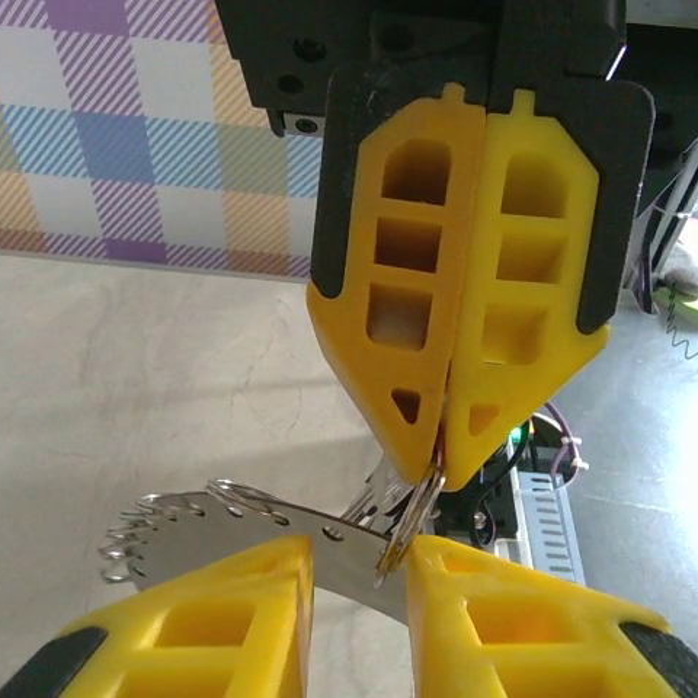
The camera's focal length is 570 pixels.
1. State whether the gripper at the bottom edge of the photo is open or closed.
Open.
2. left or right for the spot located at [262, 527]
left
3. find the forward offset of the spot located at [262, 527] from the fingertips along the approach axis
16mm
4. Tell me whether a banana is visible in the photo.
No, there isn't one.
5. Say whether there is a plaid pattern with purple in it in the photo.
Yes, there is.
